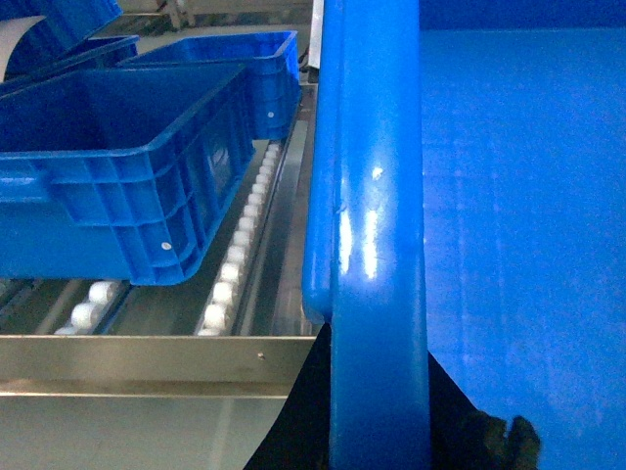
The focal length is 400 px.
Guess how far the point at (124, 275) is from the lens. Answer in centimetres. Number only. 45.5
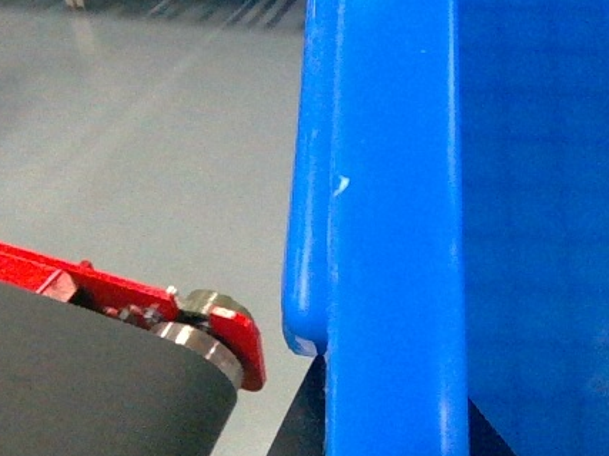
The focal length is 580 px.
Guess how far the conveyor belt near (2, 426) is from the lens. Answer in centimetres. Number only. 35.0
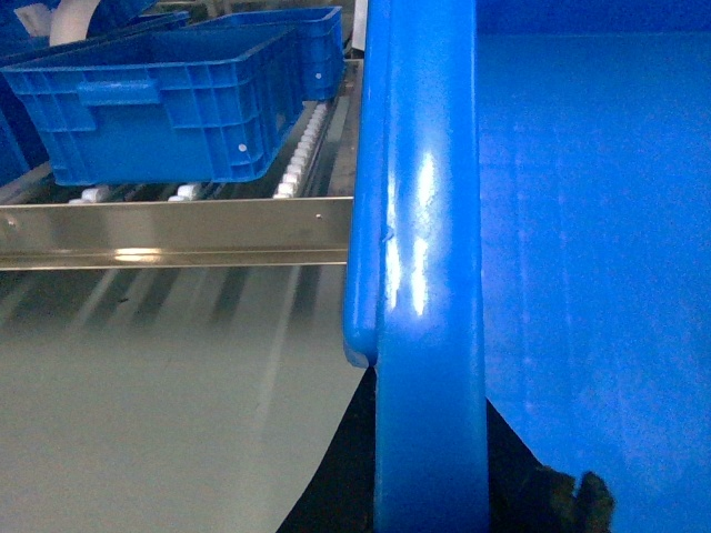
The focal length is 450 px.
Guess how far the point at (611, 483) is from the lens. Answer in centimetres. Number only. 20.1
